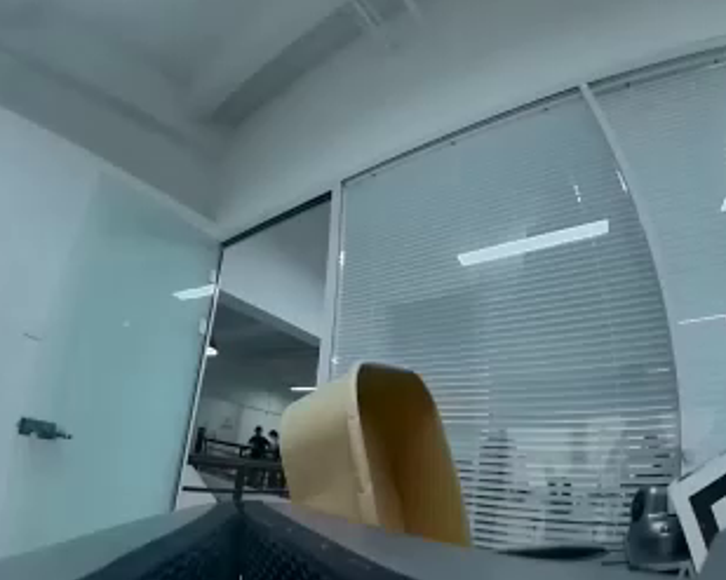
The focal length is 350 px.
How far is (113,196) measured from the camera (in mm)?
1763

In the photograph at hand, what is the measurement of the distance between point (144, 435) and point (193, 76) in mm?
2830

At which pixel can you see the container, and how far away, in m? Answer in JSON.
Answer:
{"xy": [391, 440], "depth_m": 0.236}

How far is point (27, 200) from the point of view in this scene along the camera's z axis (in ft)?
4.318

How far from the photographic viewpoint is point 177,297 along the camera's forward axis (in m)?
2.011

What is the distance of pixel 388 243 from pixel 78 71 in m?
2.437

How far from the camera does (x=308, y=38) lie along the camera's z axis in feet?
8.218

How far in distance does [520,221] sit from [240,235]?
1739 millimetres

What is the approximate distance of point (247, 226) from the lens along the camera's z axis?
2312 millimetres

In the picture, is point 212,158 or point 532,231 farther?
point 212,158

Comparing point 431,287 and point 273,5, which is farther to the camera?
point 273,5

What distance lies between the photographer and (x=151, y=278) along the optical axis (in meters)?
1.880

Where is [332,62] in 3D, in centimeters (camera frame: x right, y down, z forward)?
(-13.8, -176.4, 259.9)

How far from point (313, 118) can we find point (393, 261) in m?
1.401

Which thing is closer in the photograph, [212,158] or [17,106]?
[17,106]

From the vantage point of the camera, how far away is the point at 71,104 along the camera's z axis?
1719mm

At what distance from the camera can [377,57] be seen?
231.9cm

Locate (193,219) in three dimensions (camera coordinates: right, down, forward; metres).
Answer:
(-1.155, -0.529, 2.298)
